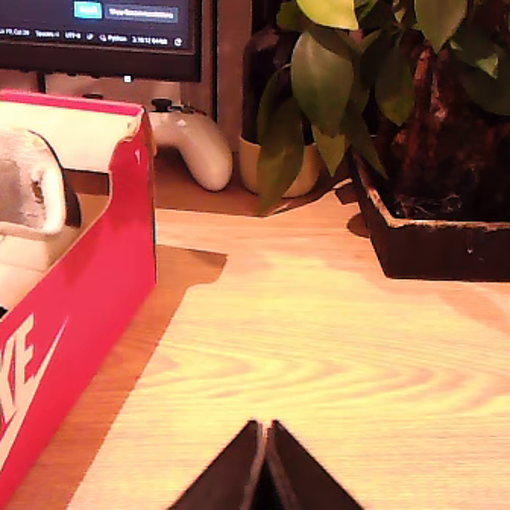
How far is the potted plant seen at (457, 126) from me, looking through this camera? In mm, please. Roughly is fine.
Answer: 463 mm
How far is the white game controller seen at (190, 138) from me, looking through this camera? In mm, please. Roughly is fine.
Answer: 546 mm
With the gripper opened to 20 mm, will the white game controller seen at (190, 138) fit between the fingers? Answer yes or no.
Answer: no
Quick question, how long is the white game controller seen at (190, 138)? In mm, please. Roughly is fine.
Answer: 73 mm
